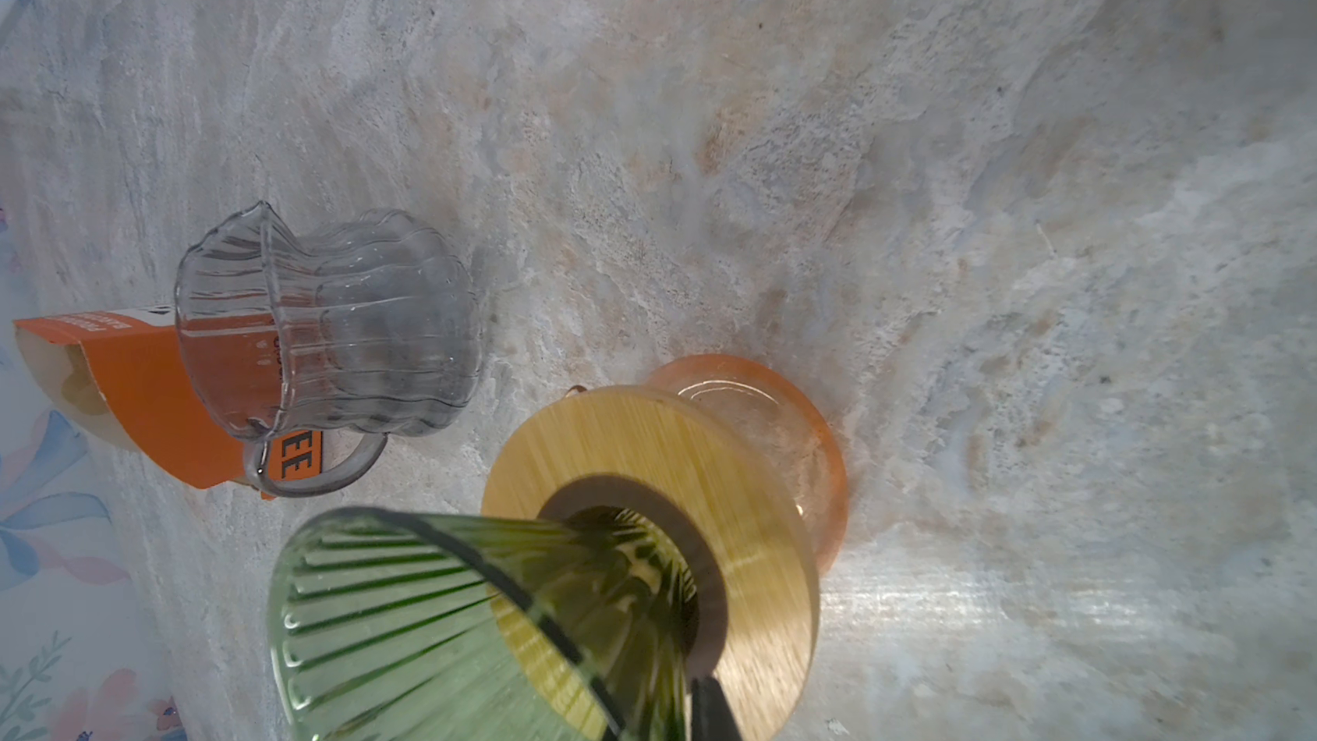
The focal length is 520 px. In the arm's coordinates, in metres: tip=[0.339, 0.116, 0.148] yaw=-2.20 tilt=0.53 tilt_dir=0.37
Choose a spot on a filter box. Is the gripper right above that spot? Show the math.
Filter box: pixel (140, 401)
Spot straight below the gripper: (730, 604)
Offset right in the image ≈ -0.299 m
Offset up in the image ≈ 0.022 m
Image right, in the arm's axes = (cos(yaw), sin(yaw)) = (cos(-2.20), sin(-2.20)) = (-0.589, -0.808)
Image up, in the arm's axes = (-sin(yaw), cos(yaw)) = (0.808, -0.589)
Move = offset right × image right + offset up × image up = -0.299 × (-0.589, -0.808) + 0.022 × (0.808, -0.589) = (0.194, 0.229) m
New position = tip + move = (0.339, 0.116) + (0.194, 0.229) = (0.533, 0.345) m
Distance to move = √(0.194² + 0.229²) = 0.300 m
Lined up (within 0.02 m)? 0.300 ≥ 0.02, so no
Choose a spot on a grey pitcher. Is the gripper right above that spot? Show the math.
Grey pitcher: pixel (326, 327)
Spot straight below the gripper: (730, 604)
Offset right in the image ≈ -0.177 m
Offset up in the image ≈ 0.057 m
Image right, in the arm's axes = (cos(yaw), sin(yaw)) = (cos(-2.20), sin(-2.20)) = (-0.589, -0.808)
Image up, in the arm's axes = (-sin(yaw), cos(yaw)) = (0.808, -0.589)
Move = offset right × image right + offset up × image up = -0.177 × (-0.589, -0.808) + 0.057 × (0.808, -0.589) = (0.150, 0.109) m
New position = tip + move = (0.339, 0.116) + (0.150, 0.109) = (0.489, 0.225) m
Distance to move = √(0.150² + 0.109²) = 0.185 m
Lined up (within 0.02 m)? 0.185 ≥ 0.02, so no
